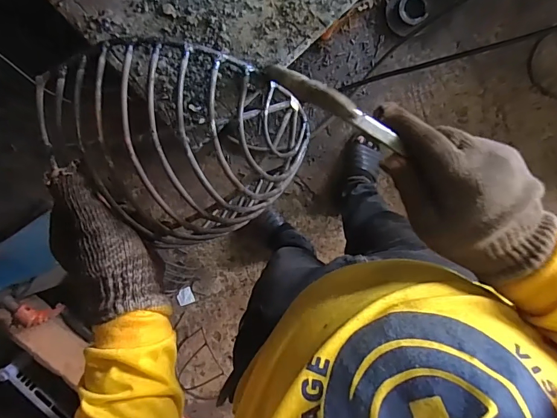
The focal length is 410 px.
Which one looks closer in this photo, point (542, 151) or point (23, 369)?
point (23, 369)

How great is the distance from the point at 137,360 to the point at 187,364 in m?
1.067

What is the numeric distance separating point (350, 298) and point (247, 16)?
231 mm

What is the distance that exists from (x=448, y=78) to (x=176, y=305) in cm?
108.0

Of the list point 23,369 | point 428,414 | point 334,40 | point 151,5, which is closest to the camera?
point 428,414

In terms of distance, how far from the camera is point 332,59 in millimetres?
1202

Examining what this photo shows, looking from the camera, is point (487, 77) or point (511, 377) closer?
point (511, 377)

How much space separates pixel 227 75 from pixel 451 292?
234 millimetres

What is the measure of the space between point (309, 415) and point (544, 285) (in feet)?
0.606

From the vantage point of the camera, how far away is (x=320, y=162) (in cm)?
123.2

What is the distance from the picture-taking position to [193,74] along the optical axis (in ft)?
1.024

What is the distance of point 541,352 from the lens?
290 millimetres

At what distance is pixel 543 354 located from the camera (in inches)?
11.28

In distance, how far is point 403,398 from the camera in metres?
0.240

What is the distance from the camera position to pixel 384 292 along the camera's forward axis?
305 millimetres

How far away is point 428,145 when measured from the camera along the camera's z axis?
0.284 meters

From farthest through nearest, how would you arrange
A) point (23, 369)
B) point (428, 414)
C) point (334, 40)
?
1. point (334, 40)
2. point (23, 369)
3. point (428, 414)

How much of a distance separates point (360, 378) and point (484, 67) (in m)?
1.242

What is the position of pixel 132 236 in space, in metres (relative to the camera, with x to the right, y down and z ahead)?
(-0.122, 0.023, 0.330)

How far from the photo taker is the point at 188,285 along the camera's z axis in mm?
1231

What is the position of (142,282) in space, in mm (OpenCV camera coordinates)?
(-113, 61, 328)

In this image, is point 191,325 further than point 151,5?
Yes

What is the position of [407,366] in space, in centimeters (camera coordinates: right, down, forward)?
(7.5, 9.3, 25.0)
